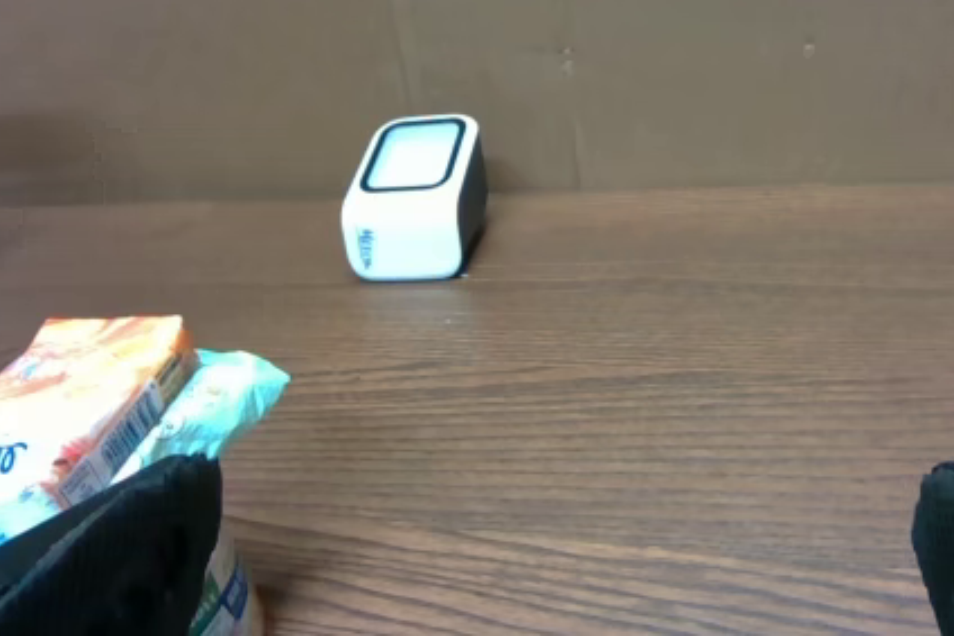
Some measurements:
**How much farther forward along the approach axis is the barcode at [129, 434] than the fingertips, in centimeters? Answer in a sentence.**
Counting only the direction the gripper points, the barcode at [129, 434] is ahead of the jaw tips by 10.8 cm.

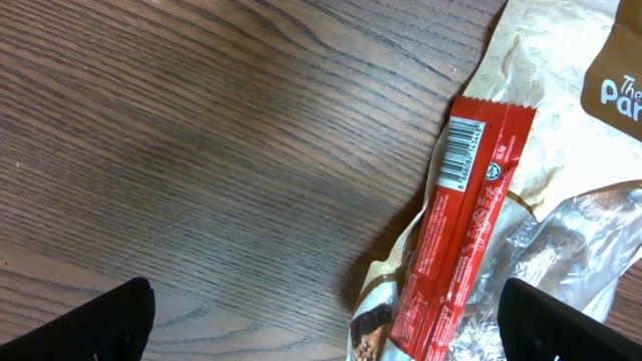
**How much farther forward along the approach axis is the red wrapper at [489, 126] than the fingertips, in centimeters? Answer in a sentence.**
Counting only the direction the gripper points, the red wrapper at [489, 126] is ahead of the jaw tips by 6.9 cm.

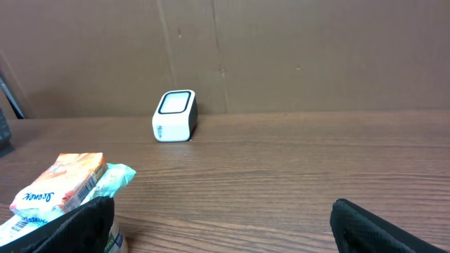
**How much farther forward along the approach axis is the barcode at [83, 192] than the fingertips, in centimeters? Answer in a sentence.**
Counting only the direction the gripper points, the barcode at [83, 192] is ahead of the jaw tips by 10.4 cm.

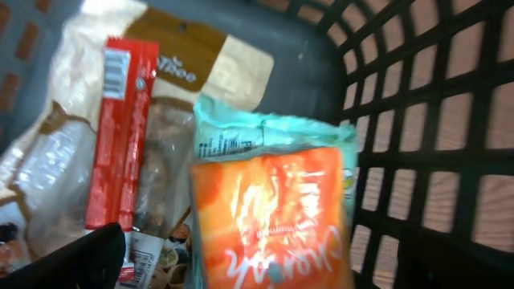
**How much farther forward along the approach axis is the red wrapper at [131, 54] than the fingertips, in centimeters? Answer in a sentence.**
Counting only the direction the gripper points, the red wrapper at [131, 54] is ahead of the jaw tips by 11.1 cm.

